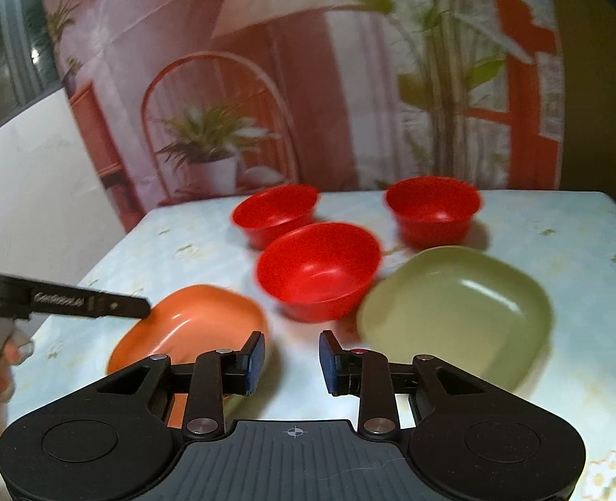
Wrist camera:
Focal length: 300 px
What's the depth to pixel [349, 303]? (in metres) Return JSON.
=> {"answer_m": 0.245}
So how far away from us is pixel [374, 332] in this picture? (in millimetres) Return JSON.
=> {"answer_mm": 236}
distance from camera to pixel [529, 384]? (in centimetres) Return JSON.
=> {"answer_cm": 16.9}
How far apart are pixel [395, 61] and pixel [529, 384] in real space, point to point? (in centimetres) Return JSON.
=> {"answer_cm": 47.9}
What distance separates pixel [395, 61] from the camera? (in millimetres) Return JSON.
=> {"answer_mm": 411}
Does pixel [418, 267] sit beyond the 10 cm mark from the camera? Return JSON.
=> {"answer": true}
